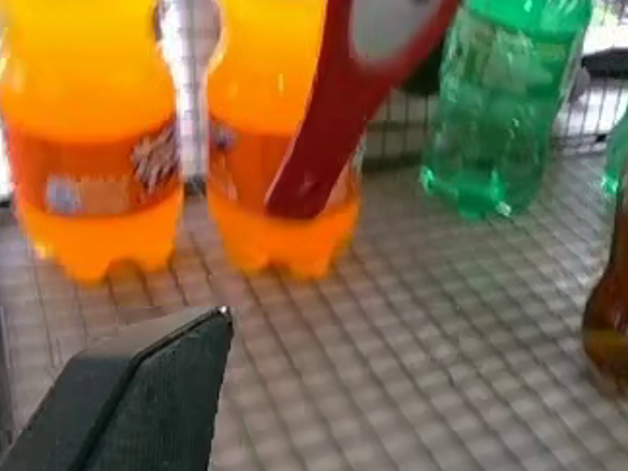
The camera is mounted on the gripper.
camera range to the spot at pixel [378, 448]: 23.4 centimeters
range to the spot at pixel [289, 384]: 25.9 centimeters
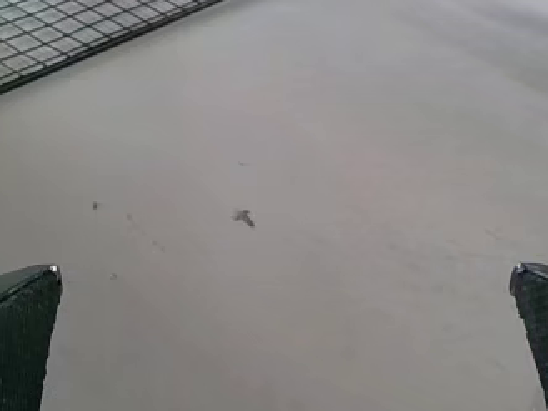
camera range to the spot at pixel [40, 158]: 22.0 centimeters
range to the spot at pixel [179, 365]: 17.0 centimeters
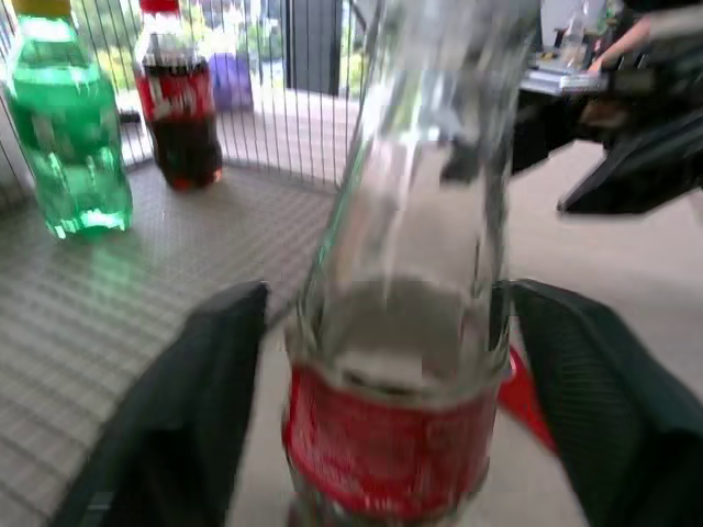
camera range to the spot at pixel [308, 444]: 9.2 centimeters
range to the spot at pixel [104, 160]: 28.8 centimeters
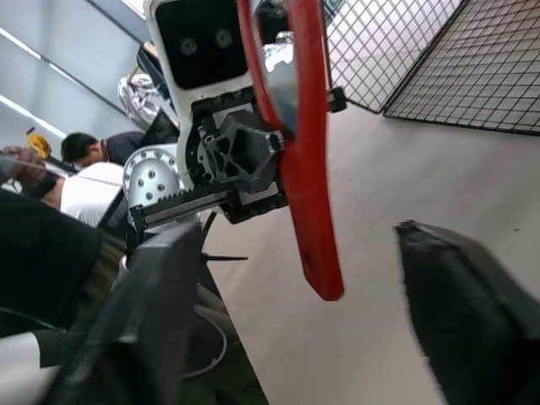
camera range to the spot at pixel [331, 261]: 8.7 centimeters
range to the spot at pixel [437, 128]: 30.6 centimeters
